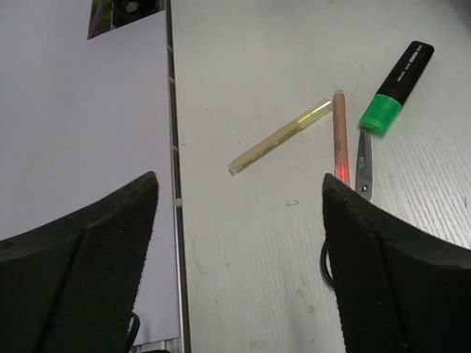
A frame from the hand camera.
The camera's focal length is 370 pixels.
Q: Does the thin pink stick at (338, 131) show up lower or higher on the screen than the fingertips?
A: Higher.
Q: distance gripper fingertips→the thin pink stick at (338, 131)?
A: About 22.0 centimeters.
